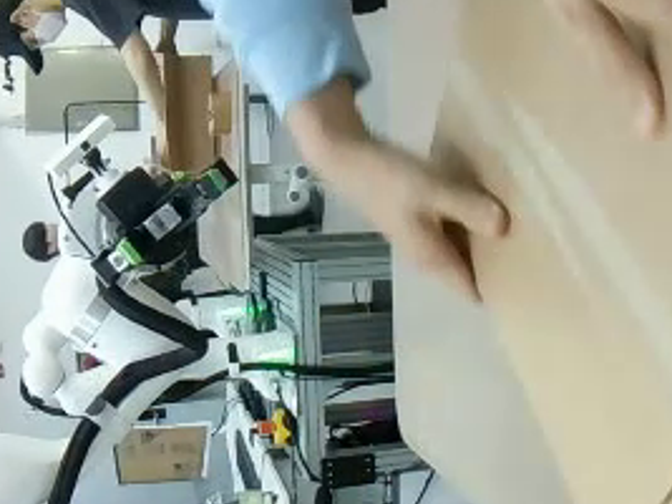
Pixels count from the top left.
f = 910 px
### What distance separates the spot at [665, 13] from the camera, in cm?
35.2 cm

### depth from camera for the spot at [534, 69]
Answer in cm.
50.4 cm

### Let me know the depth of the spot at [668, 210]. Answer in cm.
37.5 cm

